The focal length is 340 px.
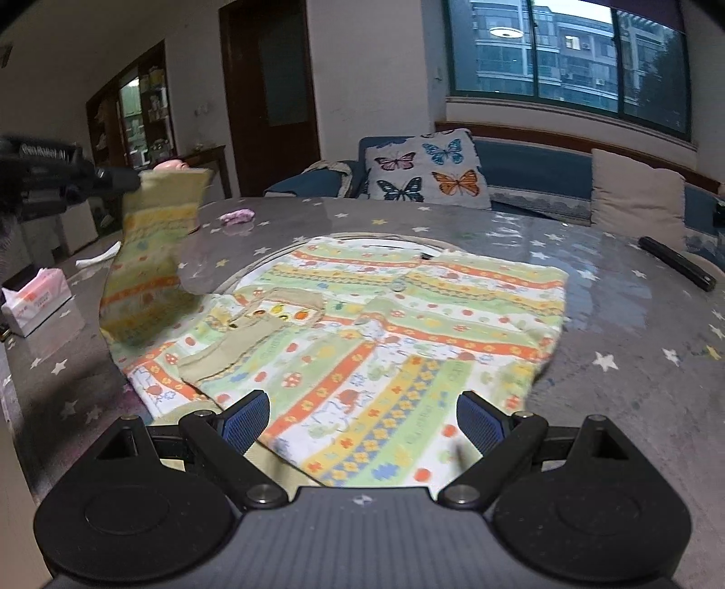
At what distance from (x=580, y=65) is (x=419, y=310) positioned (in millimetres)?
2761

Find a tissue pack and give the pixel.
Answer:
(36, 298)

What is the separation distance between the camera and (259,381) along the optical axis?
21.5 centimetres

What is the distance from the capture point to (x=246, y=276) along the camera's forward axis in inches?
15.55

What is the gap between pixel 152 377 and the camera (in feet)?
0.747

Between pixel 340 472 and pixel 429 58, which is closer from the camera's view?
pixel 340 472

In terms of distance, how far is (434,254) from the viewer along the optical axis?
1.353 feet

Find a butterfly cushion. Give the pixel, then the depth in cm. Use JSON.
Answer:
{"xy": [426, 167], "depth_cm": 155.7}

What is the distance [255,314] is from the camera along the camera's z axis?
0.315 m

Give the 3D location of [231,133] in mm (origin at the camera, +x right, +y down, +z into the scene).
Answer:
(-1094, -1490, 2350)

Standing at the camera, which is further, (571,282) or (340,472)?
(571,282)

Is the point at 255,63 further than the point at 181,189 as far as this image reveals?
Yes

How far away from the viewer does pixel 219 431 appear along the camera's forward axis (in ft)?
0.293

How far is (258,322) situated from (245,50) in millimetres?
2950

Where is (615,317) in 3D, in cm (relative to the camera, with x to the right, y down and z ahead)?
(25.2, 0.4, 26.7)

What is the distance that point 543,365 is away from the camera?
8.36 inches

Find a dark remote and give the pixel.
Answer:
[675,262]

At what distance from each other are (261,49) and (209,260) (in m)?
2.791

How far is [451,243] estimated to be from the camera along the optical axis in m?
0.432

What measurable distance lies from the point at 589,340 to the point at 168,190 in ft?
1.253

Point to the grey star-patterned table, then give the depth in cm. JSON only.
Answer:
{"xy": [635, 385], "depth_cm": 19.2}
